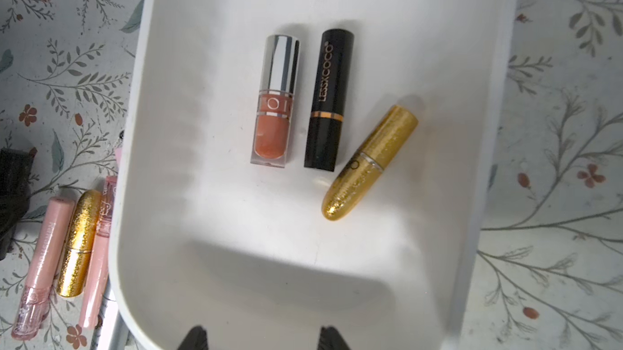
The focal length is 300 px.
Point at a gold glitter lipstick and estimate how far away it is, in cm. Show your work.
Location: (374, 154)
Endpoints: (327, 218), (407, 110)
Span in the image = √((407 - 327)² + (218 - 110)²) = 134 px
Real span ≈ 7.6 cm
Distance from the camera = focal length × real span / span in the image = 300 × 7.6 / 134 = 17.0 cm
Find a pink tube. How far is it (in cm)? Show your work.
Location: (98, 269)
Endpoints: (87, 328), (116, 177)
Span in the image = √((116 - 87)² + (328 - 177)²) = 154 px
Real span ≈ 10.6 cm
Distance from the camera = focal length × real span / span in the image = 300 × 10.6 / 154 = 20.6 cm
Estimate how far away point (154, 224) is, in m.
0.18
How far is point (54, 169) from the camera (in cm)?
24.4
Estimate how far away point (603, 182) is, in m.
0.17
